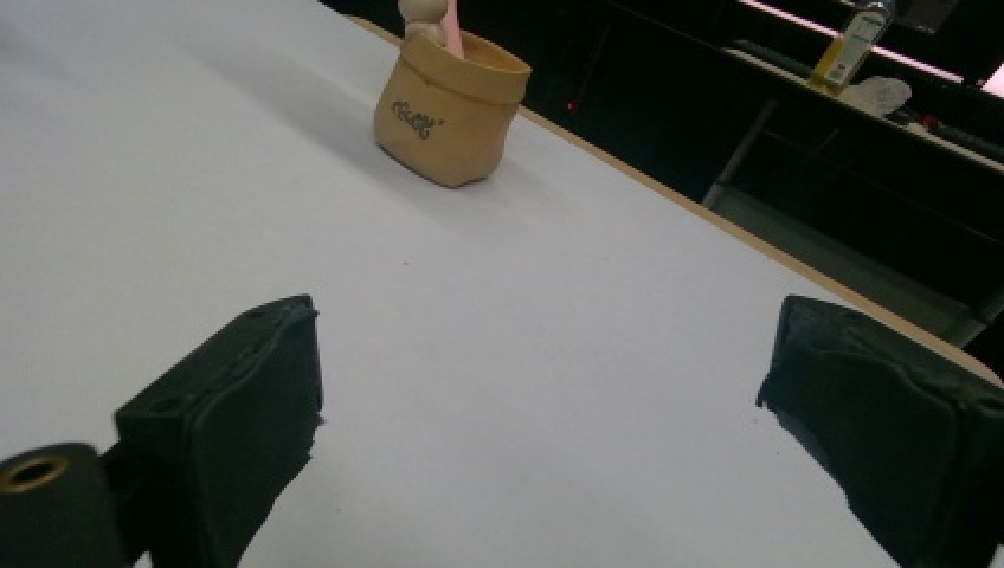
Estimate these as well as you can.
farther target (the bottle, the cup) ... The bottle.
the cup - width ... 7.5 centimetres.
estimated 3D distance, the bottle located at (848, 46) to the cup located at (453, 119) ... 114.4 centimetres.
